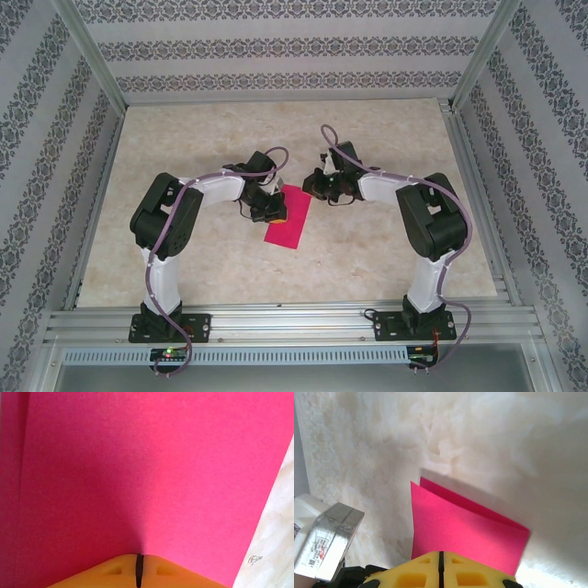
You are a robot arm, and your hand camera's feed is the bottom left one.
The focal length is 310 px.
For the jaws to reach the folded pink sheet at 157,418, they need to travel 0.004 meters to the right, 0.048 meters up and 0.002 meters forward.
